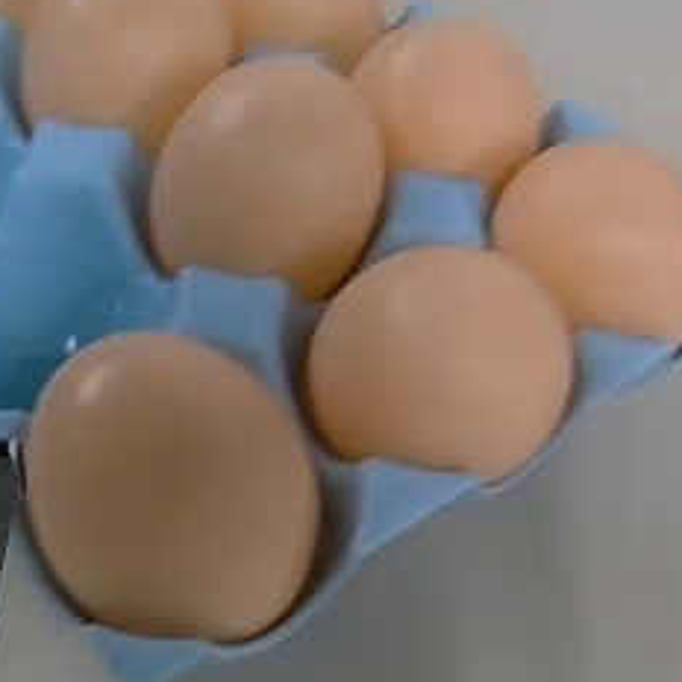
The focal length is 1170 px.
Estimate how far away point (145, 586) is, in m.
0.16
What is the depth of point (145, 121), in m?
0.23
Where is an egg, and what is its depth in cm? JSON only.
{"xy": [171, 492], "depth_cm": 16.2}
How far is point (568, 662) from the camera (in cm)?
18.8
